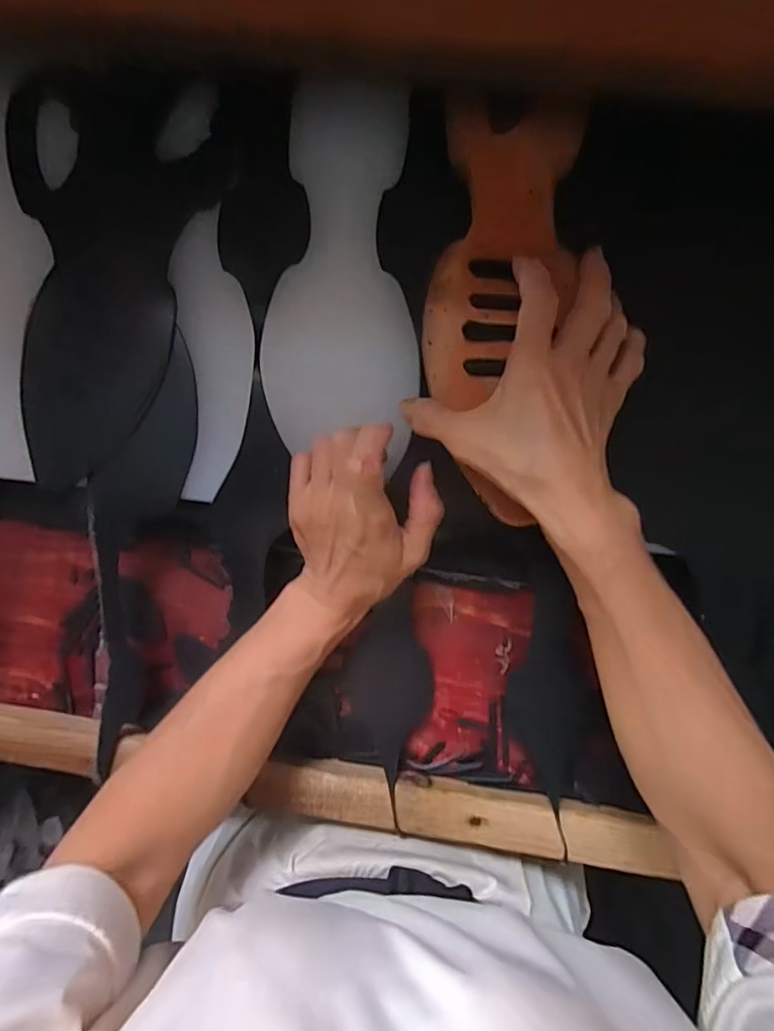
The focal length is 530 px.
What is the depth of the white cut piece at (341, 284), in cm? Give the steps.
Opposite edges: (388, 85), (388, 473)
Physical size ≈ 24.9 cm
Apparent size = 473 − 85 = 388 px
Depth = focal length × physical size / apparent size = 530 × 24.9 / 388 = 34.0 cm
